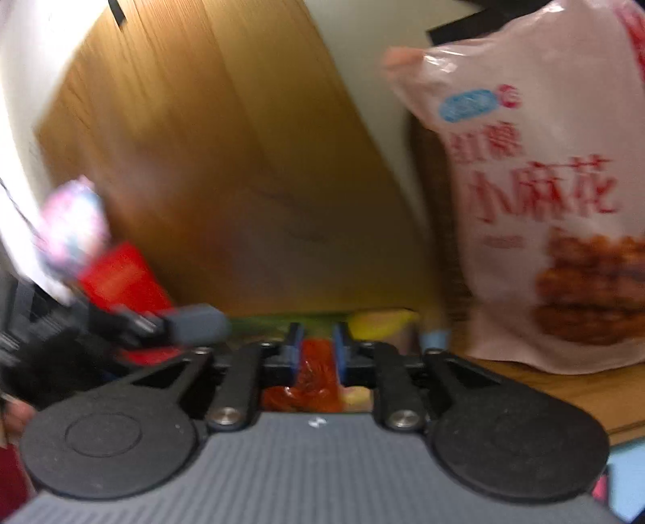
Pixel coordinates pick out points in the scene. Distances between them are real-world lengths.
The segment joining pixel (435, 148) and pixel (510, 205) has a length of 3.6 inches.
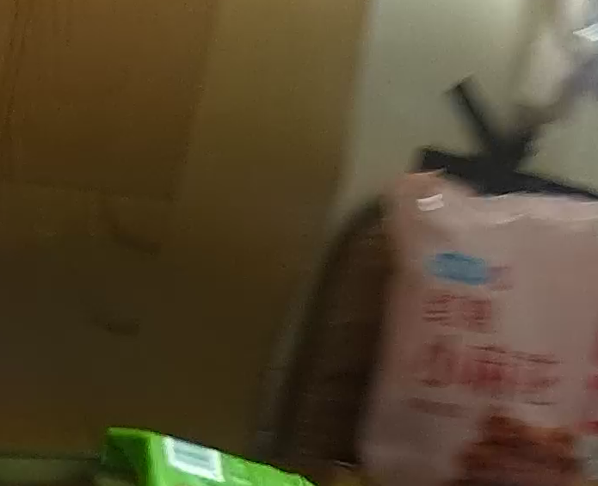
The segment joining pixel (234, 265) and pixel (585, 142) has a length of 12.5 inches.
